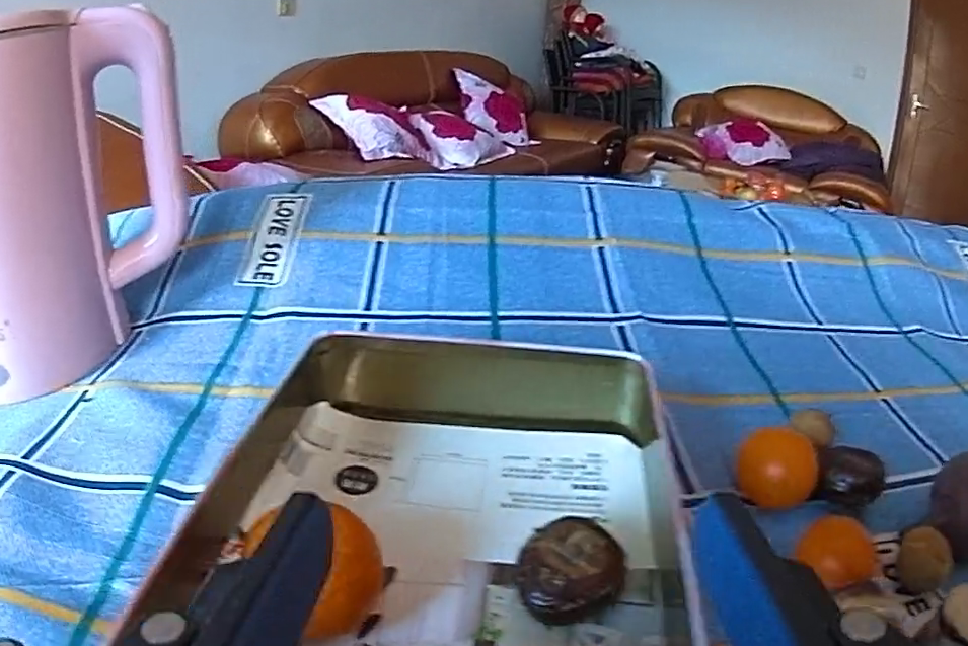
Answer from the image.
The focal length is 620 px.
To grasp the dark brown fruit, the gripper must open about 1.4 in.
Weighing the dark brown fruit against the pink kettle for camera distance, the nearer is the dark brown fruit.
